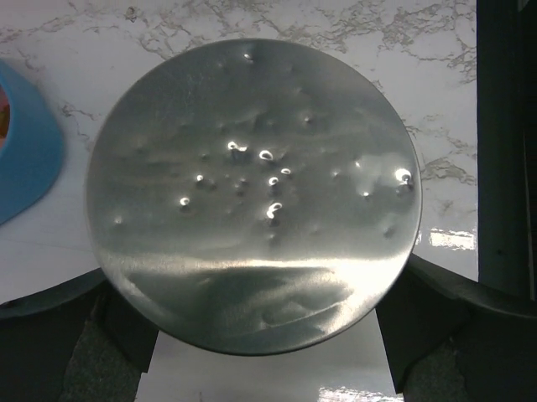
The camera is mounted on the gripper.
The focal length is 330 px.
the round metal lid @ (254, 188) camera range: 7.9 cm
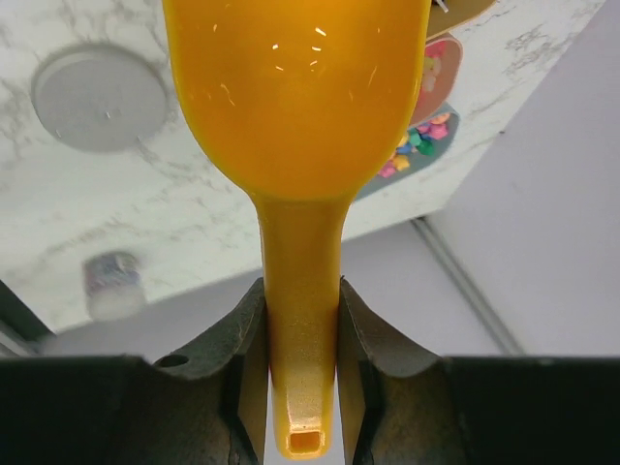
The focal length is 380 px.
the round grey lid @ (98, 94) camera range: 25.8 cm
